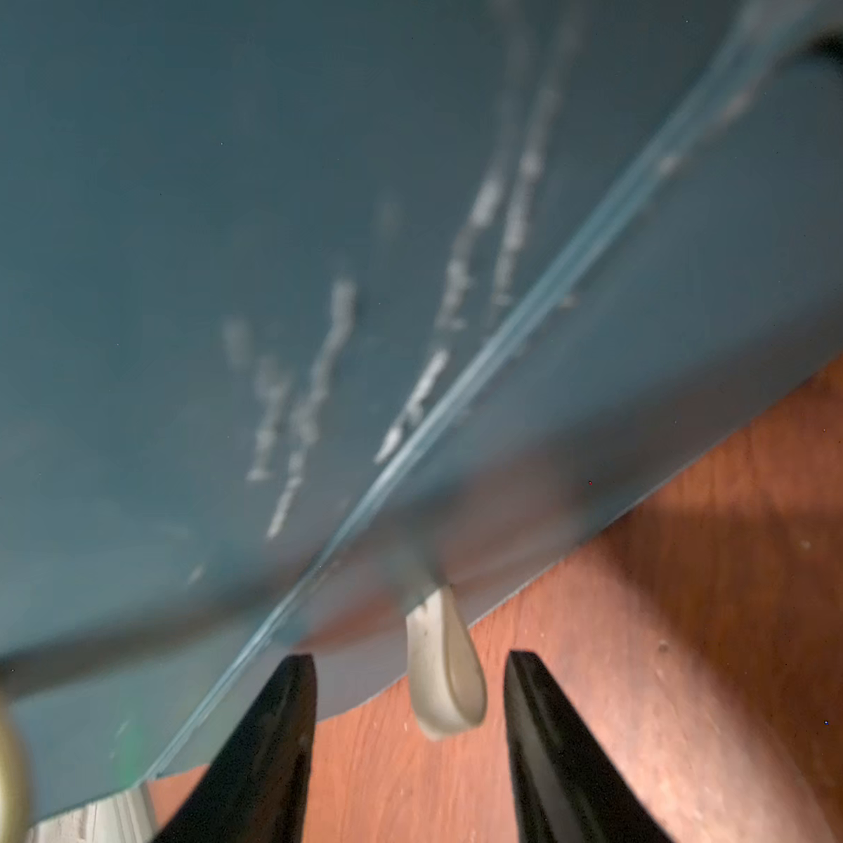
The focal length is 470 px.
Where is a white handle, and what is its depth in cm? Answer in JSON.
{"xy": [447, 679], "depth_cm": 9.0}
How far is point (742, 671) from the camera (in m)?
0.087
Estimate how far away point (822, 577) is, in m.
0.079
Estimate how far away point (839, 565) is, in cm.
7.8
